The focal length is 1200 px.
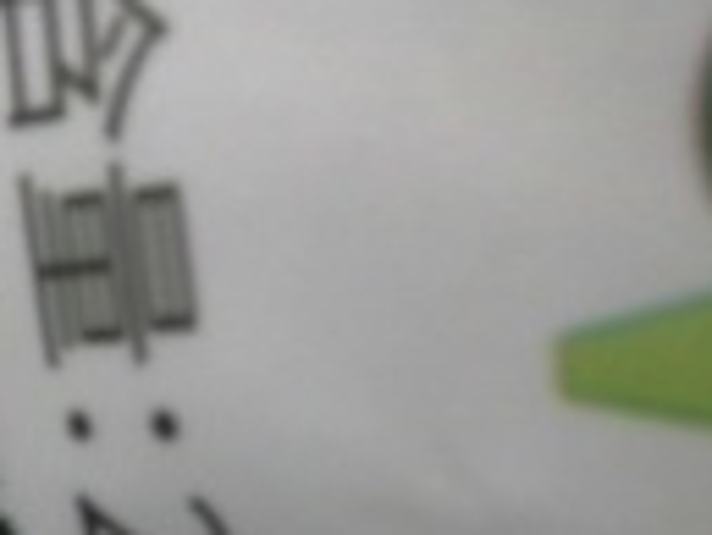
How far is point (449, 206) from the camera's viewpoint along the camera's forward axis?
5.7cm

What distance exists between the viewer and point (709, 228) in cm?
5.3

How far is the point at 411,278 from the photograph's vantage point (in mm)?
59

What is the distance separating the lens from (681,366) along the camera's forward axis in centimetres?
5.5

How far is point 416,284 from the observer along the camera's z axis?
0.192 feet

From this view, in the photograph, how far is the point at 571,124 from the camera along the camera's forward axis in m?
0.06

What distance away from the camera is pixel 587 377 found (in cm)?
5.6

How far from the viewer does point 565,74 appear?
0.06 m

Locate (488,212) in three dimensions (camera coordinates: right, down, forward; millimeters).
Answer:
(6, -2, 57)

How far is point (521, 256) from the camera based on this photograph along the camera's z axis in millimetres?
56
